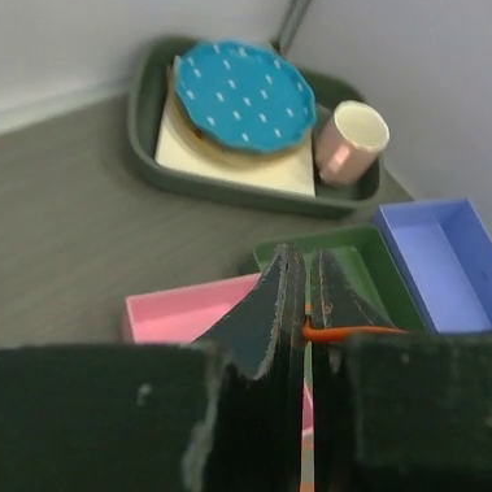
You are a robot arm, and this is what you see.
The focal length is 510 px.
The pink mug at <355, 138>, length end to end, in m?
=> 0.125 meters
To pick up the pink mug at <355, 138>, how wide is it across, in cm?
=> 8.3 centimeters
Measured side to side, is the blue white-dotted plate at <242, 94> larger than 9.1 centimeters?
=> yes
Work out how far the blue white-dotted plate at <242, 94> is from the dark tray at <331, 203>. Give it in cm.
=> 19.8 centimeters
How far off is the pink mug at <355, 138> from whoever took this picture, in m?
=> 0.712 meters
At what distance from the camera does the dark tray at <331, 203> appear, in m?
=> 0.664 meters
